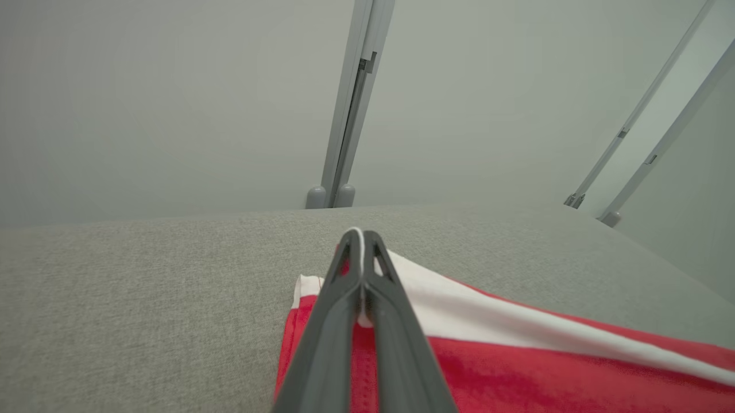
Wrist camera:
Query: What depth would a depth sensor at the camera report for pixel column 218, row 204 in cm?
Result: About 48.2 centimetres from the camera.
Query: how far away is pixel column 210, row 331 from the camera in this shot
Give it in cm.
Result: About 15.2 centimetres from the camera.
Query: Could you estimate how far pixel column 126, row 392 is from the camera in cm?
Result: 11.8 centimetres or so.
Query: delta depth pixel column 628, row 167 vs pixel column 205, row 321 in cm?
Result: Just about 85.0 centimetres.
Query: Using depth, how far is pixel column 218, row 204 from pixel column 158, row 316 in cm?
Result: Around 36.1 centimetres.
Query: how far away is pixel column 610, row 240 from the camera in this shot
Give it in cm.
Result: Maybe 43.7 centimetres.
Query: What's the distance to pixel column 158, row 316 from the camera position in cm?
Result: 15.3 centimetres from the camera.
